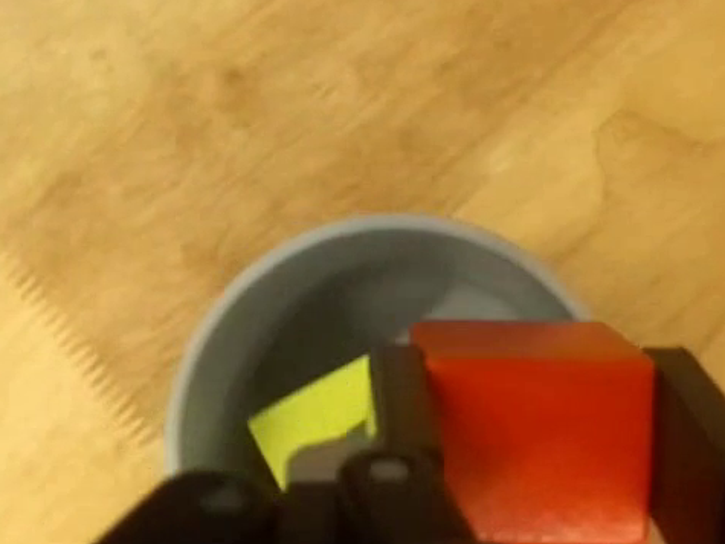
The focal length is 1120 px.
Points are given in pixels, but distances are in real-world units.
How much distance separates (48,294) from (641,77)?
0.15 m

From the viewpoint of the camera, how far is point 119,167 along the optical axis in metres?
0.28

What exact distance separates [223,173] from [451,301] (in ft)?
0.22

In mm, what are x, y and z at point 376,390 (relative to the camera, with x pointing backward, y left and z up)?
(-155, -2, -16)

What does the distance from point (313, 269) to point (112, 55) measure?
0.296ft

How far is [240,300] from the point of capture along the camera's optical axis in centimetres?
22.5

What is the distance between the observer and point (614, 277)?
262mm

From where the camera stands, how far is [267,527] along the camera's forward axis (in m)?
0.12

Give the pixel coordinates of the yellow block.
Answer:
(312,416)

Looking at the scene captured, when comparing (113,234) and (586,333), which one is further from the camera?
(113,234)

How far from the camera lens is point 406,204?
0.27 meters

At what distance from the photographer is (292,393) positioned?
23.9 centimetres

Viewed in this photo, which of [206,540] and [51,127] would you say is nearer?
[206,540]

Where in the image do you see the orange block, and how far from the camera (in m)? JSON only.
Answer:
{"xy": [544, 450], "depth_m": 0.160}

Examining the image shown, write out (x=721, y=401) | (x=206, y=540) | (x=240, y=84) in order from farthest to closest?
1. (x=240, y=84)
2. (x=721, y=401)
3. (x=206, y=540)

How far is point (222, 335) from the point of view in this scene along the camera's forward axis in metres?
0.23

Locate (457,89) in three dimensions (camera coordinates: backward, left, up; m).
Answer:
(-0.270, -0.023, 0.044)

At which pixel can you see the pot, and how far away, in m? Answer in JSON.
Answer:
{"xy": [260, 347], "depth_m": 0.246}

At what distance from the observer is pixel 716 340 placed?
0.26 metres

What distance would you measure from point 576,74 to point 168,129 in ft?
0.33
